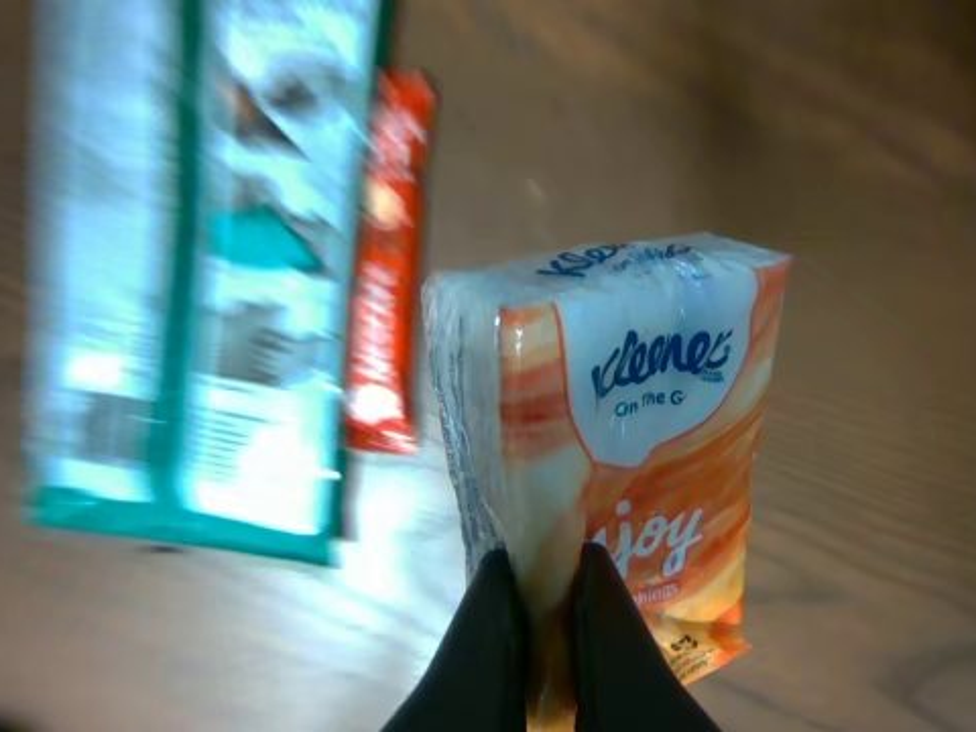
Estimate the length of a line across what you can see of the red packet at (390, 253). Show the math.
True size ≈ 15.8 cm
Endpoints: (379, 450), (401, 72)
Apparent size = sqrt((401 - 379)^2 + (450 - 72)^2) = 379 px
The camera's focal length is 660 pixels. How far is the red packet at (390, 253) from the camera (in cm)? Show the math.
Depth = focal length * true size / apparent size = 660 * 15.8 / 379 = 27.5 cm
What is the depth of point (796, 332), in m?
0.282
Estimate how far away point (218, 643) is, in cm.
31.1
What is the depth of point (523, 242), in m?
0.280
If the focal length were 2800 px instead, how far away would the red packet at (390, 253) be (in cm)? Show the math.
Depth = focal length * true size / apparent size = 2800 * 15.8 / 379 = 116.7 cm
